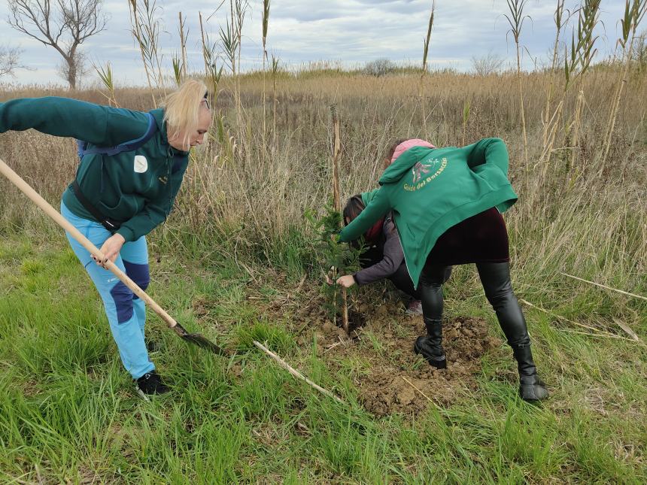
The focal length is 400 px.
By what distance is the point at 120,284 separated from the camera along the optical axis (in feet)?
6.43

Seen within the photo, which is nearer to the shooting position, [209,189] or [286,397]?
[286,397]

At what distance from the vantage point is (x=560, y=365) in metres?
2.34

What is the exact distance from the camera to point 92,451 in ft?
5.91

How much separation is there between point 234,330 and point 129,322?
80 centimetres

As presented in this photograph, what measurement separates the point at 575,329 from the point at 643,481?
3.85 ft

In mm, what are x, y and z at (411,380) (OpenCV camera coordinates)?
(506, 788, 2287)

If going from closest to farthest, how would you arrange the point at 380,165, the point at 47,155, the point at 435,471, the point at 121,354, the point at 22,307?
the point at 435,471 < the point at 121,354 < the point at 22,307 < the point at 380,165 < the point at 47,155

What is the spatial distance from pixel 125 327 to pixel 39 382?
2.26 feet

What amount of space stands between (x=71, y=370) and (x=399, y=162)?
7.03 ft

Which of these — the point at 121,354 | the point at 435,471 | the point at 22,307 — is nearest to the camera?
the point at 435,471

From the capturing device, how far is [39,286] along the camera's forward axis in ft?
10.6

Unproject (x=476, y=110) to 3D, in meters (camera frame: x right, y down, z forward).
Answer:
(2.05, -1.77, 5.35)

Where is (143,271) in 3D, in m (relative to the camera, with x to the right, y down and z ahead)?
(-1.03, 0.16, 2.27)

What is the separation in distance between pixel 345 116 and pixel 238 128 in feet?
11.4

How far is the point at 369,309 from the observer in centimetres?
299

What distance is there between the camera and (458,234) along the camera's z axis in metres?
1.99

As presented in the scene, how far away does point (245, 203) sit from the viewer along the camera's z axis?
12.1 feet

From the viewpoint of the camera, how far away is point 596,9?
3086mm

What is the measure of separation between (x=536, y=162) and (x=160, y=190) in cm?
336

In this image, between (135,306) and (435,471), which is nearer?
(435,471)

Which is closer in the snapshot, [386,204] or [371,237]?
[386,204]

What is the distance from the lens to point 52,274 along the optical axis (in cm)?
346
